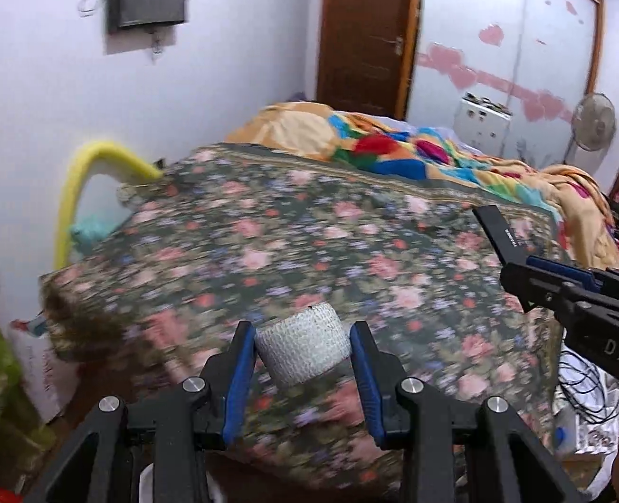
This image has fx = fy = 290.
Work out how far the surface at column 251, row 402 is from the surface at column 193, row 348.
10.5 cm

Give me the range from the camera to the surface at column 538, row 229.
52.1 cm

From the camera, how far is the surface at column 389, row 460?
31.5 cm

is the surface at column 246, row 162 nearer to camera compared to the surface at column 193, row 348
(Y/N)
N

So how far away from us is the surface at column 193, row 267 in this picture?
44.3 cm

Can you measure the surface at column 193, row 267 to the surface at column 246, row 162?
37.2 cm

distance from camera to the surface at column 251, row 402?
33.8 cm

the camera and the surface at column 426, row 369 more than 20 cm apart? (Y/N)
Y

